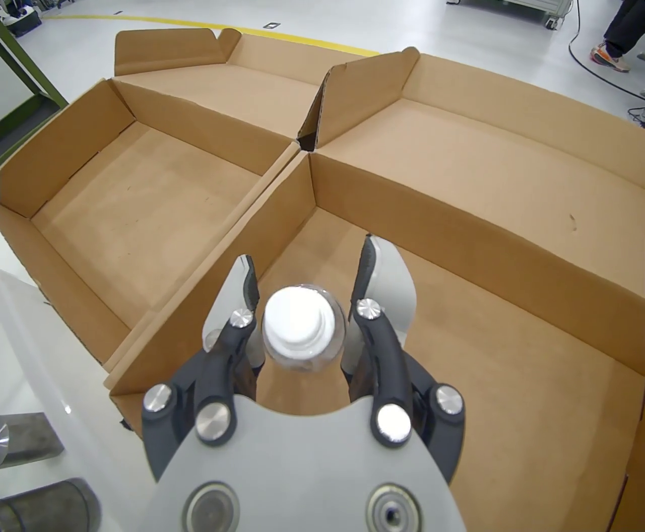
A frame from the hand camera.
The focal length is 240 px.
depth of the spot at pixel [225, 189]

Approximately 26.9 centimeters

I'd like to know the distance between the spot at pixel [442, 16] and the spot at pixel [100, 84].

Approximately 231.4 centimeters

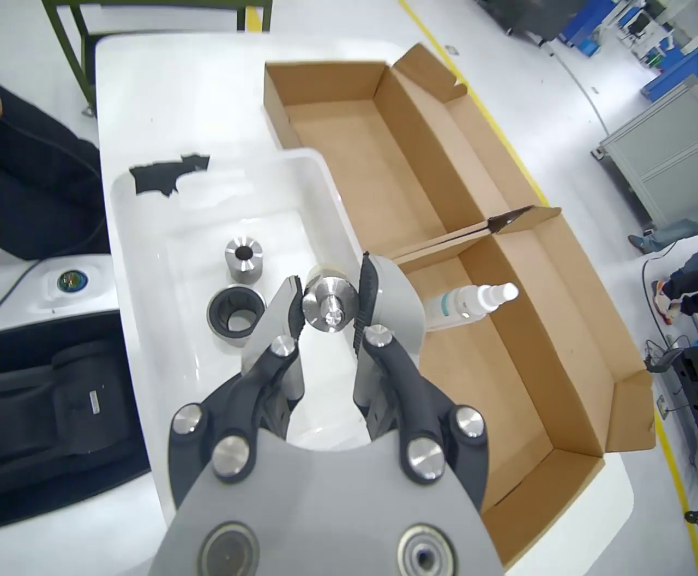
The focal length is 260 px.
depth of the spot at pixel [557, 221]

Approximately 45.8 centimeters

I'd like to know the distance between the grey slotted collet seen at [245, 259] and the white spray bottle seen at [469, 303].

Approximately 23.3 centimeters

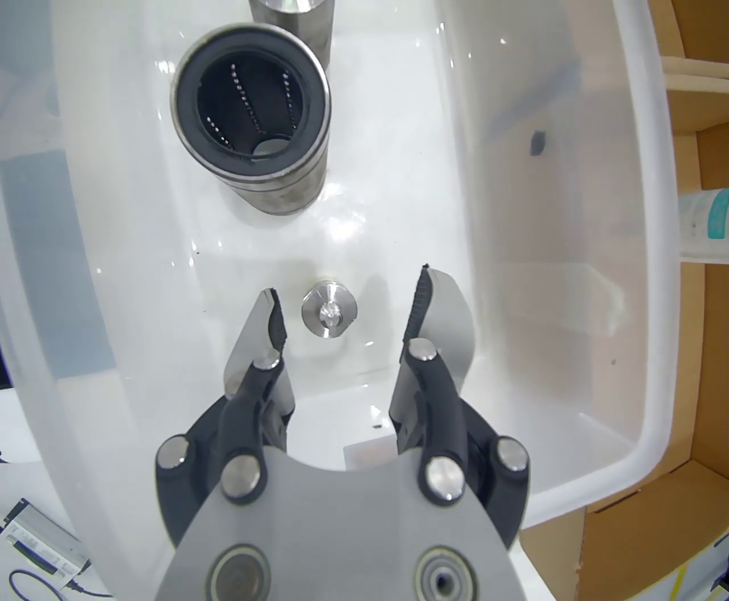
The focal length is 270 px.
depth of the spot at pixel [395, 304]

Approximately 17.3 centimeters

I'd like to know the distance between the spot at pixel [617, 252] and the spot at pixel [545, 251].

Approximately 3.2 centimeters

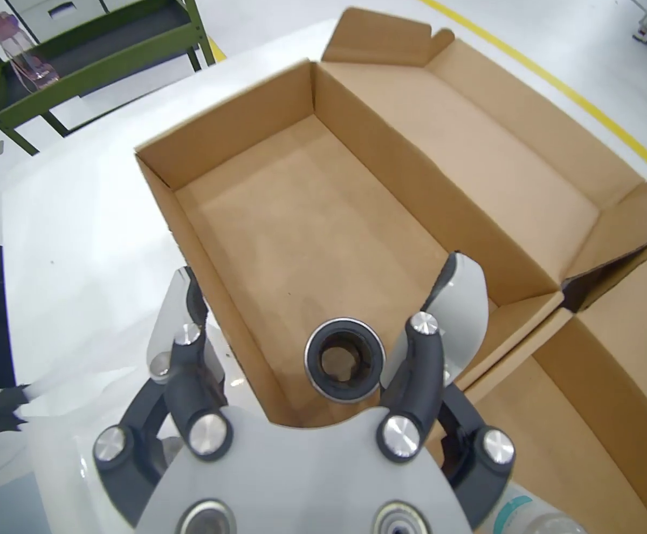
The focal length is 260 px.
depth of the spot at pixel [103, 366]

Approximately 23.4 centimeters

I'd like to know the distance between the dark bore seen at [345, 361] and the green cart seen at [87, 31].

Approximately 129.5 centimeters

